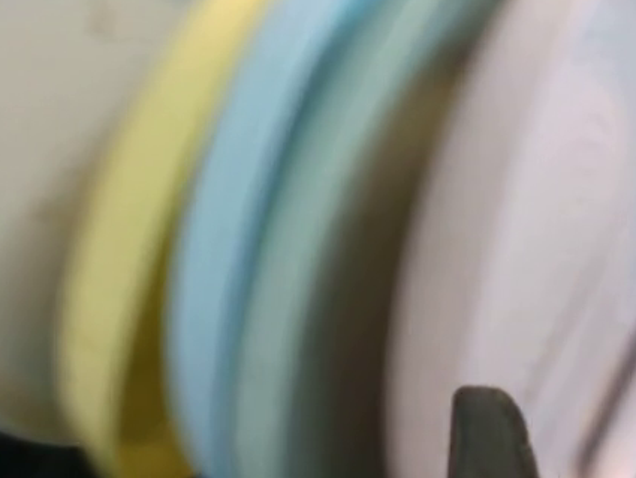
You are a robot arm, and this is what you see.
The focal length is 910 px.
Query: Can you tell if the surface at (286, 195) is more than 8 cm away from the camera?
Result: yes
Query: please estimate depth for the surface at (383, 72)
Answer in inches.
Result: The depth is 6.8 in.
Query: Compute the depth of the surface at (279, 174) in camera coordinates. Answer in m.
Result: Maybe 0.175 m.
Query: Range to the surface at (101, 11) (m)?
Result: The depth is 0.271 m.
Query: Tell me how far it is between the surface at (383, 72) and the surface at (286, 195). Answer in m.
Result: Straight line: 0.030 m.
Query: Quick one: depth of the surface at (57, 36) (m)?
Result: The surface at (57, 36) sits about 0.263 m away.
